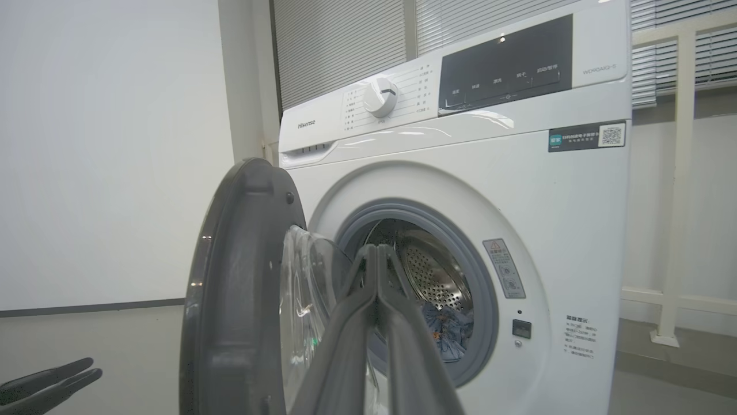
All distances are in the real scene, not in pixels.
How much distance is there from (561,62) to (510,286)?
0.269 meters

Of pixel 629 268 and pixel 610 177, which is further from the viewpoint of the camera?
pixel 629 268

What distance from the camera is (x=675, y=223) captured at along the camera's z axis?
952 mm

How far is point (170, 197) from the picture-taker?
1.498 m

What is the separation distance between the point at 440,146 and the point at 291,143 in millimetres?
375

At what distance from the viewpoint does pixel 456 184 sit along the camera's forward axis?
40.2 centimetres

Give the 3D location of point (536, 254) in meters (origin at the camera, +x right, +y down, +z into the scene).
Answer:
(0.201, 0.029, 0.332)

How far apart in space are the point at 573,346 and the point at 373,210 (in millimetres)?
352

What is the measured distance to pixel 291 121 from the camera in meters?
0.648

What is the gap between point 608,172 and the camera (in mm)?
277

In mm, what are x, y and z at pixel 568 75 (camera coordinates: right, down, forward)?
(213, -162, 290)

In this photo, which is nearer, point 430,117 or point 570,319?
point 570,319

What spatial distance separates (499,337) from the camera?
394 millimetres

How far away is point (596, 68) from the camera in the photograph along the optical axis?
0.897 ft

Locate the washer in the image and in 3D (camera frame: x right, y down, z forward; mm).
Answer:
(576, 242), at (229, 14, 303)

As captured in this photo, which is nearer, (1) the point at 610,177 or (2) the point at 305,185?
(1) the point at 610,177

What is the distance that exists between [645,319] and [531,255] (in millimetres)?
1190

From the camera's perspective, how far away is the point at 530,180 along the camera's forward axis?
32.6 centimetres
